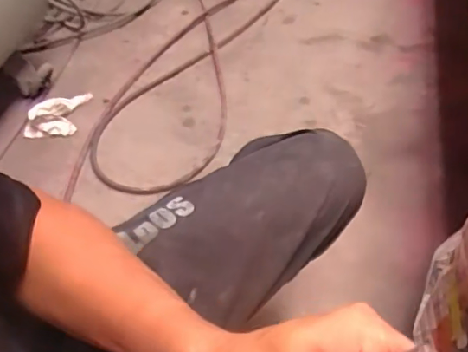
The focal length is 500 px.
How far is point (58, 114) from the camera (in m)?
1.22
